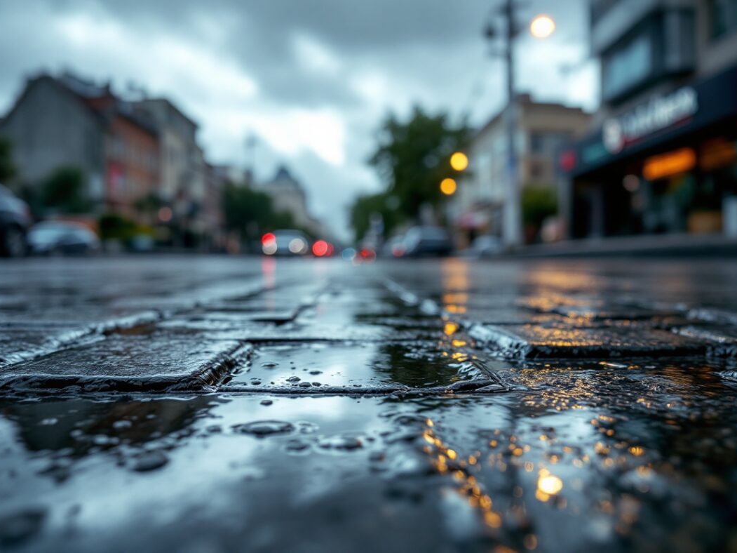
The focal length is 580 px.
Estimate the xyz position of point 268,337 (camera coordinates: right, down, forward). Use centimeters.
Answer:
(-31, 19, 177)

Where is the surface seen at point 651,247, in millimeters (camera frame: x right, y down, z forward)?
(6725, -691, 13854)

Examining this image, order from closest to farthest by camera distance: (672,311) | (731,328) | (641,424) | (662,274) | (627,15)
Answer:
1. (641,424)
2. (731,328)
3. (672,311)
4. (662,274)
5. (627,15)

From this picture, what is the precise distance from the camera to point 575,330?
189cm

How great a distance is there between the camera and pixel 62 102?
38797 millimetres

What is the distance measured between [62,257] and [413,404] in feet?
71.9

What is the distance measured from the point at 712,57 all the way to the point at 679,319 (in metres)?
16.5

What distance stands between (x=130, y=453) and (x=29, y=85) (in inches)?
1815

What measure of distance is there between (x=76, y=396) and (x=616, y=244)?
55.9 ft

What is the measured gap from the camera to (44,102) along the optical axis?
1532 inches

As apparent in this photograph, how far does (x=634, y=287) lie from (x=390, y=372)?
162 inches

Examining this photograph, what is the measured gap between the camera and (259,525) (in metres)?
0.53

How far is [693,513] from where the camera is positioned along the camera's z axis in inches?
21.8

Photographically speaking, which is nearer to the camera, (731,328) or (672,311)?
(731,328)

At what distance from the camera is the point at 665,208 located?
18.2 meters

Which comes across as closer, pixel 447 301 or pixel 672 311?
pixel 672 311

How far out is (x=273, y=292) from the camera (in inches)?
168

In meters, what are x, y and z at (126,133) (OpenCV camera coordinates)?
(-19.00, -11.20, 44.72)

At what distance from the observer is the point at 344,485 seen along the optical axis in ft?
2.02

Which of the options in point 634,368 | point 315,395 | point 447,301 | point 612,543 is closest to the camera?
point 612,543

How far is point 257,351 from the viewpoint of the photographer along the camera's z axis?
1551 millimetres

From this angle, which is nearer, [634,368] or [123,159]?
[634,368]

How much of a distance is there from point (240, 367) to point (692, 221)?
16.7 metres
